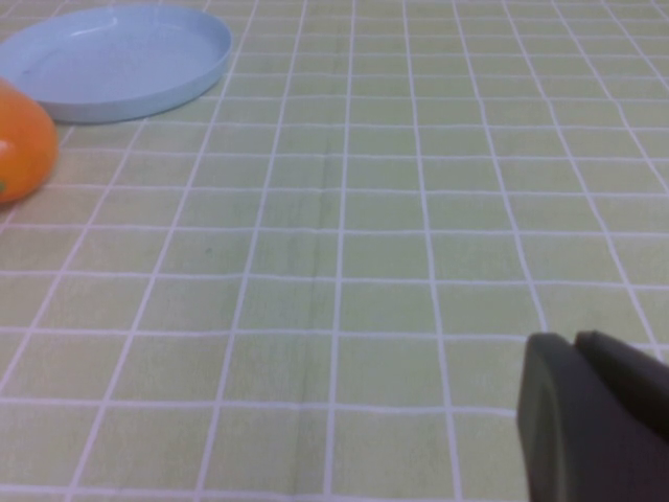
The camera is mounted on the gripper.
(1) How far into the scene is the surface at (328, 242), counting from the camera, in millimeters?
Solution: Relative to the camera, the surface at (328, 242) sits at a depth of 325 millimeters.
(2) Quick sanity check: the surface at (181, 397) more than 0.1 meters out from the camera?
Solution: yes
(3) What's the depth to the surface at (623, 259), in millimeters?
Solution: From the viewpoint of this photo, the surface at (623, 259) is 316 millimeters away.
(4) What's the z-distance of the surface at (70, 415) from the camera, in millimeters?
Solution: The surface at (70, 415) lies at roughly 246 millimeters from the camera.
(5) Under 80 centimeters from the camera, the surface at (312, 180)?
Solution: yes
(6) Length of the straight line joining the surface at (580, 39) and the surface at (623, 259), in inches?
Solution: In the real scene, the surface at (580, 39) and the surface at (623, 259) are separated by 10.3 inches, point to point.
